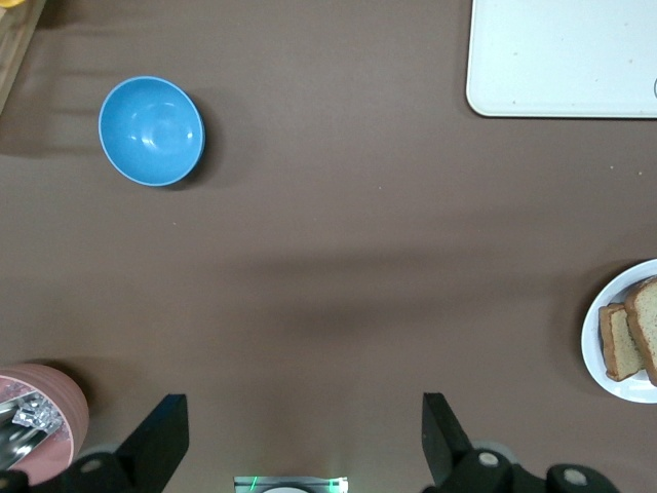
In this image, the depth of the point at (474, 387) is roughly 62.3 centimeters.
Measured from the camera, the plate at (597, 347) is 58.5 centimeters away.
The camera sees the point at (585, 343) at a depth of 57.8 centimeters.
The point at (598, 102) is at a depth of 52.4 centimeters.
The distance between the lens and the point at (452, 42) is 51.5 centimeters.
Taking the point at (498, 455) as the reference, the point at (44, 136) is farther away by 45.5 centimeters.
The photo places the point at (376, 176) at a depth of 55.6 centimeters.
